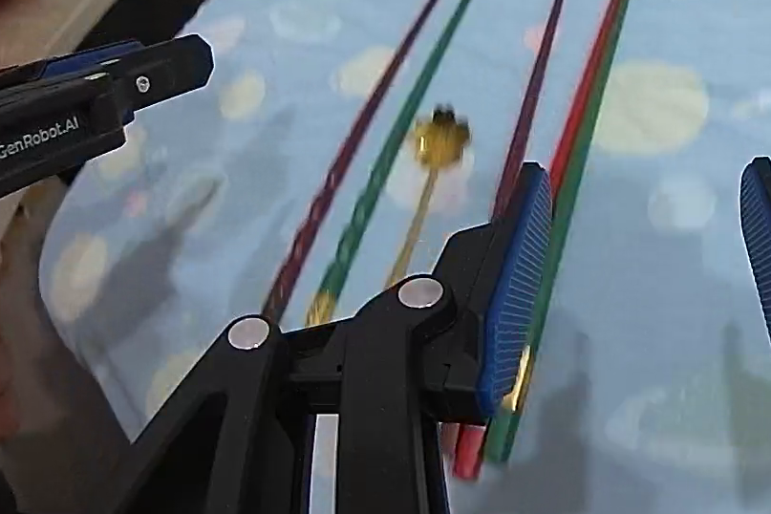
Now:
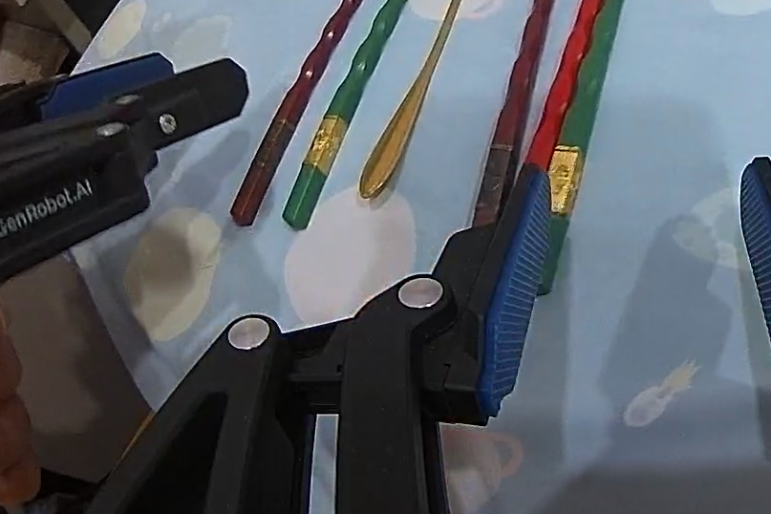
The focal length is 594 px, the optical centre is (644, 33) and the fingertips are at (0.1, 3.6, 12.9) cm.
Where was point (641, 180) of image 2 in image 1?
[584, 381]
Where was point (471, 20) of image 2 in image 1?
[440, 215]
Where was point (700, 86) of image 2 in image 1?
[635, 302]
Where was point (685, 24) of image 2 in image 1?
[625, 238]
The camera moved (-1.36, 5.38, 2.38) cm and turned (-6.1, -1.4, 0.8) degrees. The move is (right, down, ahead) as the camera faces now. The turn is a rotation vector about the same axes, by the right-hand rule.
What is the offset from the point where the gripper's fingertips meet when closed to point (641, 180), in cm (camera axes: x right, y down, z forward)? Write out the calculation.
In image 1: (584, 381)
Lens distortion: too large to triangulate
Depth by eye ≈ 15.1 cm
Right of the camera = (x − centre x) × depth / focal length = (641 − 644) × 15.1 / 594 = -0.1 cm
Down from the camera = (y − centre y) × depth / focal length = (180 − 33) × 15.1 / 594 = 3.7 cm
Offset = (right, down, depth) − fingertips = (-0.1, 3.7, 15.1) − (0.1, 3.6, 12.9) = (-0.2, 0.1, 2.2) cm
Is that point where the fingertips would close? no
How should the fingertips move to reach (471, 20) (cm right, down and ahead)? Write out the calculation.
In image 1: (440, 215)
Lens distortion: too large to triangulate
Depth by eye ≈ 20.1 cm
Right of the camera ≈ -6.1 cm
Down from the camera ≈ -0.4 cm
Offset = (right, down, depth) − fingertips = (-6.1, -0.4, 20.1) − (0.1, 3.6, 12.9) = (-6.2, -4.0, 7.2) cm
Is that point where the fingertips would close? no
